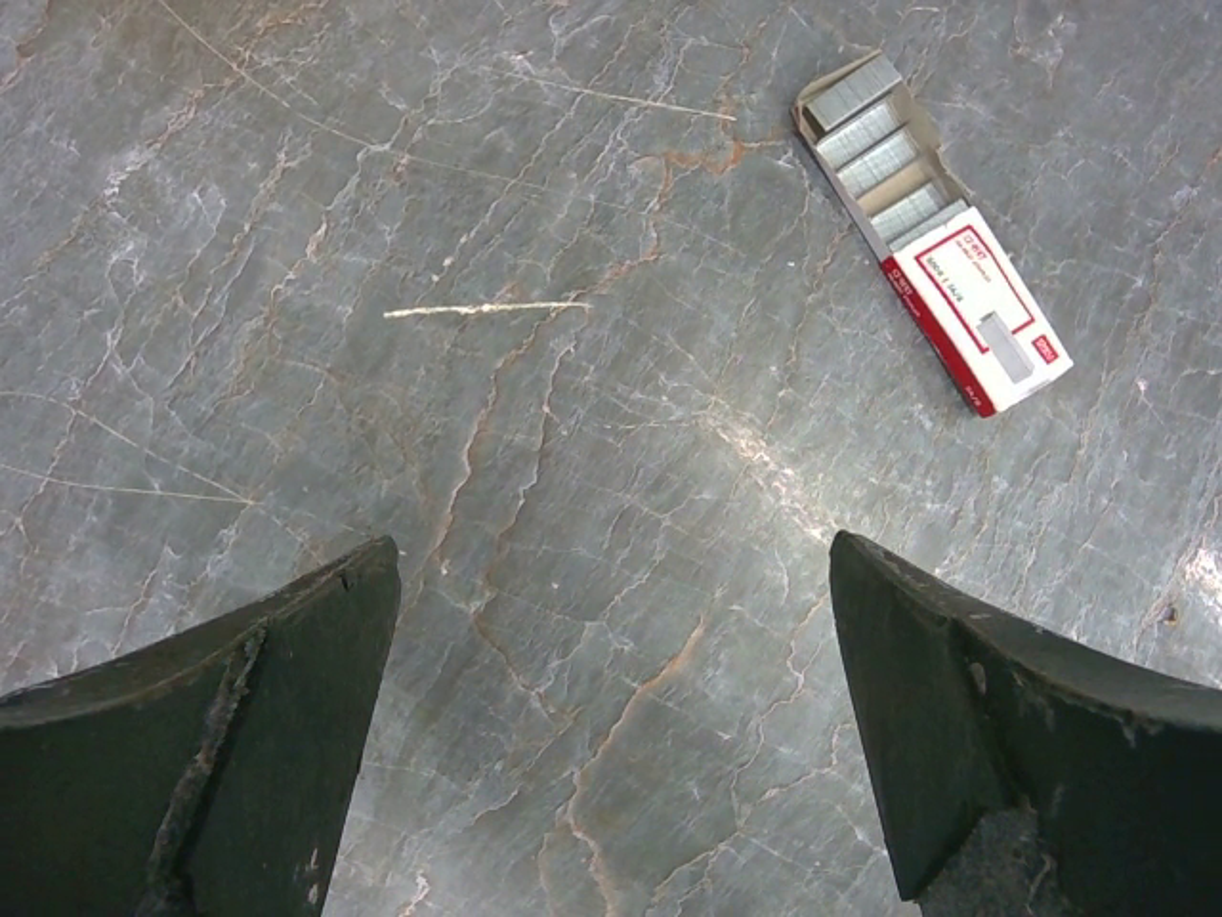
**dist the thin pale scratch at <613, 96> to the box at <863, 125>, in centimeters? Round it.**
9 cm

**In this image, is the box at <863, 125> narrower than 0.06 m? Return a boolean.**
True

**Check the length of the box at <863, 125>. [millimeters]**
135 mm

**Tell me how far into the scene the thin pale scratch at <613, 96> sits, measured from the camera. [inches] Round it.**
11 in

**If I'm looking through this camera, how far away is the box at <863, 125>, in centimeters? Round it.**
28 cm

